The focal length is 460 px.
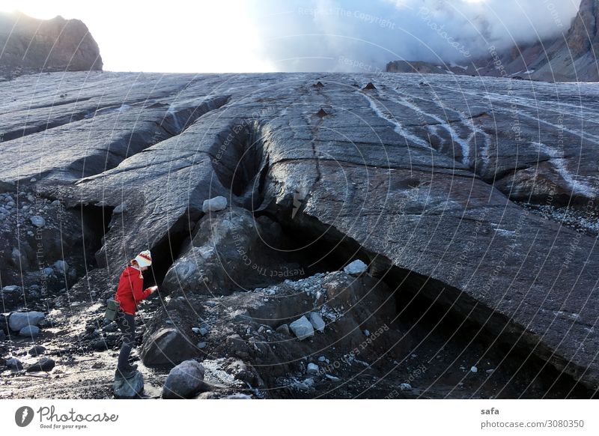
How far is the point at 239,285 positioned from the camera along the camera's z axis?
28.1ft

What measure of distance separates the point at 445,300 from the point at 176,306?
414cm

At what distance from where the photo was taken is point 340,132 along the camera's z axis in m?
12.6

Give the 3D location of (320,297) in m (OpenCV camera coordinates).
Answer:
(0.34, 1.32, 7.57)

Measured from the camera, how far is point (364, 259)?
8281 mm

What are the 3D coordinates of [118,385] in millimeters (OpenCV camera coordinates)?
(-2079, 1924, 5266)

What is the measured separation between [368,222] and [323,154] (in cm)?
319

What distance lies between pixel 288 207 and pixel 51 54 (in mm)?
37801

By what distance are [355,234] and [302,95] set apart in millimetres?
11164

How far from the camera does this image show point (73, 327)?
750cm

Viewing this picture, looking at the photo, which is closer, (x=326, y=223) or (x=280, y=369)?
(x=280, y=369)

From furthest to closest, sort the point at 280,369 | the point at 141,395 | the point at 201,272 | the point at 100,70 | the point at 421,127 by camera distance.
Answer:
the point at 100,70 > the point at 421,127 > the point at 201,272 > the point at 280,369 > the point at 141,395

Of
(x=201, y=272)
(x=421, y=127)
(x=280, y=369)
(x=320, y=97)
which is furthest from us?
(x=320, y=97)

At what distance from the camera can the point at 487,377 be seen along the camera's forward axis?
658 centimetres

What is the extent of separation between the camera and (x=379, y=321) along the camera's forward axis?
25.1 feet

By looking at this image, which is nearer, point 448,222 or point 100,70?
point 448,222

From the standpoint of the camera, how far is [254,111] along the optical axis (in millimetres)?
15773

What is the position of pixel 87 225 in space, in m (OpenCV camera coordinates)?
(-4.79, 0.16, 10.37)

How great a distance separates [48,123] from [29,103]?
5.44 meters

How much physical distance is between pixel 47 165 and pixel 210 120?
5.15 meters

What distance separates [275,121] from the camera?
13.9 metres

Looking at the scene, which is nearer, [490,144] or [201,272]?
[201,272]

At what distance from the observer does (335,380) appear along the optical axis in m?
6.38
